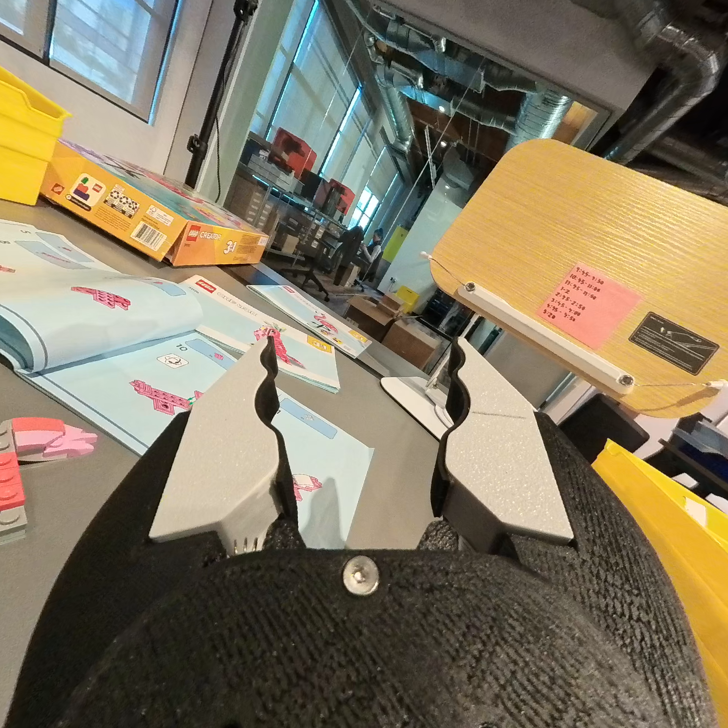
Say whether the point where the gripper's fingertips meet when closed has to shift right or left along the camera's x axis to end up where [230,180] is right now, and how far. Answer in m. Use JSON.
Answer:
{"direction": "left", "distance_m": 1.399}

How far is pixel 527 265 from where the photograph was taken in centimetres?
37.8

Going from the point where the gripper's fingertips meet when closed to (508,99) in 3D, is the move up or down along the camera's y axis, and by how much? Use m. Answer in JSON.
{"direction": "up", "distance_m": 2.963}

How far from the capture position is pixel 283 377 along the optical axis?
29.8 centimetres

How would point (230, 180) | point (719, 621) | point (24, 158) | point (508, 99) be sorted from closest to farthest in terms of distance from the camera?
point (719, 621), point (24, 158), point (230, 180), point (508, 99)

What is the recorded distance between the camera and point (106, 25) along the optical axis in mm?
2178

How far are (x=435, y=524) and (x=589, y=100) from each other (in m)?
3.152

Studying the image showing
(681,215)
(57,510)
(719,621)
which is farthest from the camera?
(681,215)

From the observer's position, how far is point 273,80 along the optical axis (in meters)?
3.489

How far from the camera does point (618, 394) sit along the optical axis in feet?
1.089

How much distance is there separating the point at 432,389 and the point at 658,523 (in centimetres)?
28.4

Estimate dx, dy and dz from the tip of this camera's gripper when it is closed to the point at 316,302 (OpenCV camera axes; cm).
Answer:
(-9.5, -11.0, 45.3)

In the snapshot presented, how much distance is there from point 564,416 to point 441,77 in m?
4.294

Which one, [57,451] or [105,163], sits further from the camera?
[105,163]

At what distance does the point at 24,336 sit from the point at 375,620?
0.679 feet

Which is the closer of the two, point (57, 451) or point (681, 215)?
point (57, 451)

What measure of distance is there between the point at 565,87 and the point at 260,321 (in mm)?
3007

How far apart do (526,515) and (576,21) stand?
10.918 feet

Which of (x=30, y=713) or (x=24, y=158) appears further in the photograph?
(x=24, y=158)

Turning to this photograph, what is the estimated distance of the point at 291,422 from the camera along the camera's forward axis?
0.244 meters

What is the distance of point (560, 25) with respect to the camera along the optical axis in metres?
2.059

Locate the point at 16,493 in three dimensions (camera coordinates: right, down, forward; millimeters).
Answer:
(-127, 47, 111)

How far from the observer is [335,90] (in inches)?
173.69

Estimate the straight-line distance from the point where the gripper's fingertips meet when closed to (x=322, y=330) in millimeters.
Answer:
324

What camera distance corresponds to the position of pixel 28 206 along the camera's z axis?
12.53 inches

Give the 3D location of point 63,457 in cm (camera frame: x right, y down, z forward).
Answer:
(-13.5, 4.2, 13.8)

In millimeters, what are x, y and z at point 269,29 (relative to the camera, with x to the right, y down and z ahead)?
(-835, -2955, 2694)
